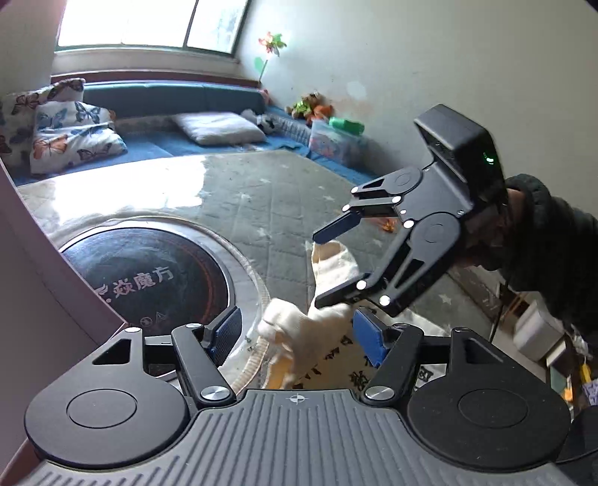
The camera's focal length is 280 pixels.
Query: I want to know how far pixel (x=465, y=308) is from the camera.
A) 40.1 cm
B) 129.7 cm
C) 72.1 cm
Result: A
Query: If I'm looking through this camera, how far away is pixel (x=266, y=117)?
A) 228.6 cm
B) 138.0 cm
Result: A
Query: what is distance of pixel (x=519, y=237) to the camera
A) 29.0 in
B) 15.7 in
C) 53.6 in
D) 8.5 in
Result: D
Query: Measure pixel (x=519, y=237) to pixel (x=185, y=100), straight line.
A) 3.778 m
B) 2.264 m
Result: B
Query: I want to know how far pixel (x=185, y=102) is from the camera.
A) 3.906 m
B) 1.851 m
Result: B
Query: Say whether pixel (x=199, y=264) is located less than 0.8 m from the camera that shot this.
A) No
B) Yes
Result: B
